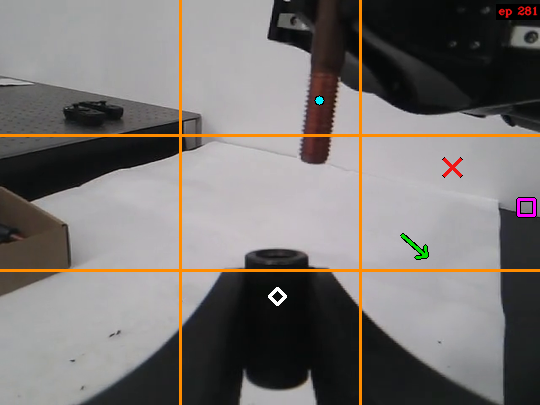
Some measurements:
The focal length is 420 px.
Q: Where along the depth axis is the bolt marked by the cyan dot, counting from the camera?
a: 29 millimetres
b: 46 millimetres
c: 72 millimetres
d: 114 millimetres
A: d: 114 millimetres
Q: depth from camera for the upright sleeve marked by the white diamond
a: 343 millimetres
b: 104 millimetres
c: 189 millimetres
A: b: 104 millimetres
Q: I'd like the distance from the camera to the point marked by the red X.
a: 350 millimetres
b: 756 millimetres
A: b: 756 millimetres
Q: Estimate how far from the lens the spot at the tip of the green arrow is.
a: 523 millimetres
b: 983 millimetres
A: a: 523 millimetres
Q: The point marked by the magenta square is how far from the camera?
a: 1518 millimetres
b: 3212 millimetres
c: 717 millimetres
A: c: 717 millimetres
